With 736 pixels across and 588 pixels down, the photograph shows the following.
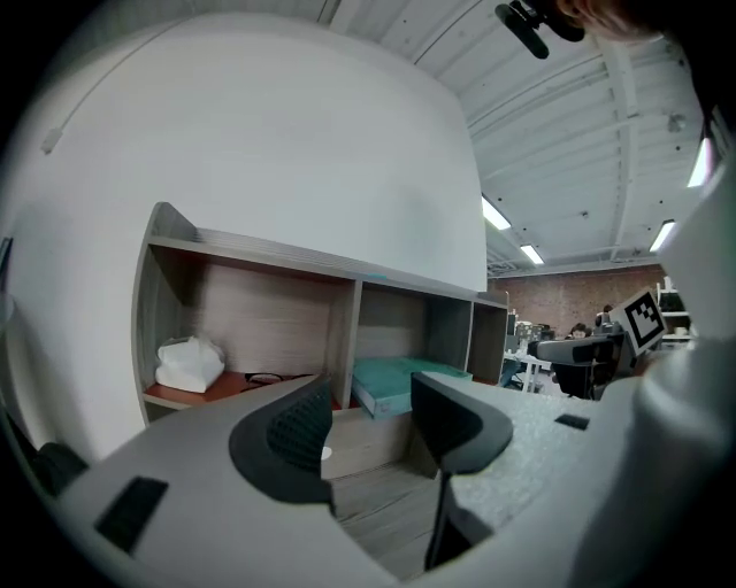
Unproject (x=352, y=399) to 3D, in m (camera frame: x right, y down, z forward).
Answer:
(-0.031, 0.184, 0.267)

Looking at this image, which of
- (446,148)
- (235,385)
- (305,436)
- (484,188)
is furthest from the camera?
(484,188)

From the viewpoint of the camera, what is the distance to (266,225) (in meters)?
0.305

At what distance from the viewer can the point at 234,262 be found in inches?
8.50

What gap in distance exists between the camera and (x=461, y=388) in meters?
0.065

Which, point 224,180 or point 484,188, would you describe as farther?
point 484,188

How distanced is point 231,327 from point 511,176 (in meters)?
2.683

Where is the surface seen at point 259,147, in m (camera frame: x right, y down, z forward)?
(-0.254, -0.330, 0.287)

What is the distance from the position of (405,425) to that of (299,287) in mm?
503

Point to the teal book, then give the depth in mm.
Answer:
(391, 381), 285 mm

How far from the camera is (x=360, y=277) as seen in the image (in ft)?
0.850

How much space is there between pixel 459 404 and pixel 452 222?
25.74 inches

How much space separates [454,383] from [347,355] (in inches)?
7.65

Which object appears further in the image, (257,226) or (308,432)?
(257,226)

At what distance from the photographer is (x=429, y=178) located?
1.741ft

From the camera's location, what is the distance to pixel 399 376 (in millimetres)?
314

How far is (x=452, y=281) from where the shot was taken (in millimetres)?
558

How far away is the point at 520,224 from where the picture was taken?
235.5 centimetres
